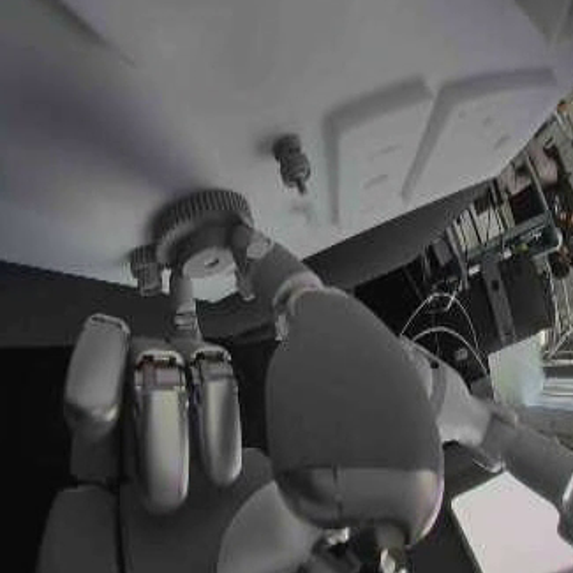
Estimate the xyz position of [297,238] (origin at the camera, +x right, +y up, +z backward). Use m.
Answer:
(0.010, 0.034, -0.213)

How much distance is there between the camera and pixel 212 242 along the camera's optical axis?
0.386ft

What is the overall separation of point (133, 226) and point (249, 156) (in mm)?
67

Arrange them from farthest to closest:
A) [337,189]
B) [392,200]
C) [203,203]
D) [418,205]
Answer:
[418,205] → [392,200] → [337,189] → [203,203]

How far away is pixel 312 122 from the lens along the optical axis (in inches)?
3.86

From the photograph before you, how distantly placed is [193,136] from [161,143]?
0.040 feet

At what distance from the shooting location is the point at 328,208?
0.18 m

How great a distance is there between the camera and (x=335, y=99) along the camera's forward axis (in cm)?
9.0

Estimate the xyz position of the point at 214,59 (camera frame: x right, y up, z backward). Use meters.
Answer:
(-0.019, 0.056, -0.058)

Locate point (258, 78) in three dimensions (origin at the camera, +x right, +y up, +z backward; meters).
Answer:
(-0.007, 0.057, -0.070)

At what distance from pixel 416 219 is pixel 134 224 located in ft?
1.06

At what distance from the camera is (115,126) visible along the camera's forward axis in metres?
0.06

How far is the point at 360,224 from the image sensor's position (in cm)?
23.3

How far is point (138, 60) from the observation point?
4.7 cm

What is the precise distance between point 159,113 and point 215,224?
5.7 cm

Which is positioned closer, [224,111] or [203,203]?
[224,111]

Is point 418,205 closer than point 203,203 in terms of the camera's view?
No

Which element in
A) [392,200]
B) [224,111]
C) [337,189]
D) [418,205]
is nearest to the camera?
[224,111]

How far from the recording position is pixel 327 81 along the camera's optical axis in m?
0.08

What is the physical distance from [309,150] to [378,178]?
0.201ft

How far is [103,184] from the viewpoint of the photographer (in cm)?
7.4

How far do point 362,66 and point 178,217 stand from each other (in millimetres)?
96

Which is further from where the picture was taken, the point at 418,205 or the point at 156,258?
the point at 418,205
